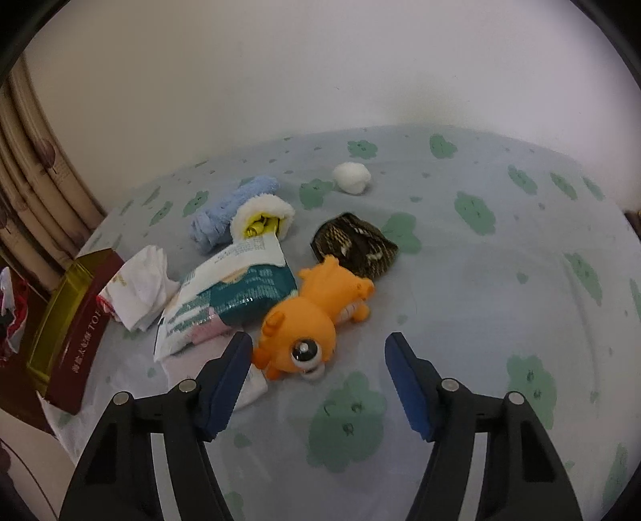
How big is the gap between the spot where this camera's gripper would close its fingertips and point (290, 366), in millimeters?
22

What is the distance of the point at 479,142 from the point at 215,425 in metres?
0.457

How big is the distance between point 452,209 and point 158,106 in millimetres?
588

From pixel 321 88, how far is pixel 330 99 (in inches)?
1.05

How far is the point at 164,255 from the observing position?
21.5 centimetres

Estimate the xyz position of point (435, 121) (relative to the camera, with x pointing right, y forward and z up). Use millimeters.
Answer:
(205, 337, 263)

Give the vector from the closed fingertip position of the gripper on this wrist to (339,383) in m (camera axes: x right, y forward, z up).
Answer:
(0.012, 0.018, -0.035)

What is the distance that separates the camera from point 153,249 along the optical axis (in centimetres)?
20.5

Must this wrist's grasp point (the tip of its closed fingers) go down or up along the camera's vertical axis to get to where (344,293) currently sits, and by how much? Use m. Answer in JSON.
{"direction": "up", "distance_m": 0.025}

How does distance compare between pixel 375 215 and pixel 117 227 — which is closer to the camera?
pixel 375 215

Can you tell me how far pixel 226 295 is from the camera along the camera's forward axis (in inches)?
6.69

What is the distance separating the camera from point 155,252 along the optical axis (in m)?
0.204

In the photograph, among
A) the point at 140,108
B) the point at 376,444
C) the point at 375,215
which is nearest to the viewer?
the point at 376,444

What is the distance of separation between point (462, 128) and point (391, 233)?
0.997 feet

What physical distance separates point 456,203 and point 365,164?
0.451 ft

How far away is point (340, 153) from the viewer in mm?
341

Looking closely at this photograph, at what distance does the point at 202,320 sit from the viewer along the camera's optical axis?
163 millimetres

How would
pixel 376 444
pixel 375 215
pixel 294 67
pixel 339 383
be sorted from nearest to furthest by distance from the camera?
pixel 376 444, pixel 339 383, pixel 375 215, pixel 294 67

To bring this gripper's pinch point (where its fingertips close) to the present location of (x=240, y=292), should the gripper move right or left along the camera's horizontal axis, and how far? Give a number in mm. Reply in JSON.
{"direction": "left", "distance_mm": 55}

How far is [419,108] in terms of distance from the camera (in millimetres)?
327

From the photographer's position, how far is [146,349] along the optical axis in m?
0.195

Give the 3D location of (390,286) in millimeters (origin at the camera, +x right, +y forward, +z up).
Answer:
(56, 185, -11)

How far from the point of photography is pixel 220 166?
16.81 inches

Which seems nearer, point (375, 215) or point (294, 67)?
point (375, 215)

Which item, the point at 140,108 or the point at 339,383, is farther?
the point at 140,108

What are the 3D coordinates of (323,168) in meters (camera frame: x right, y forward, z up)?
(0.006, 0.322, 0.144)

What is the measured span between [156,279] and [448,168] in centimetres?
35.7
